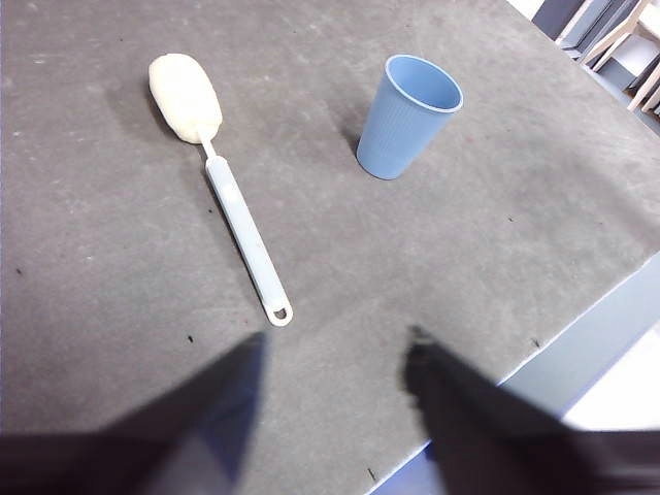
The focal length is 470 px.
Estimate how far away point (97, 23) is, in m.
0.496
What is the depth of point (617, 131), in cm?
79.7
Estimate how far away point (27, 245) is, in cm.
33.4
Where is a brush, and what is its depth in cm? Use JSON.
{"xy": [239, 221], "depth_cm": 39.2}
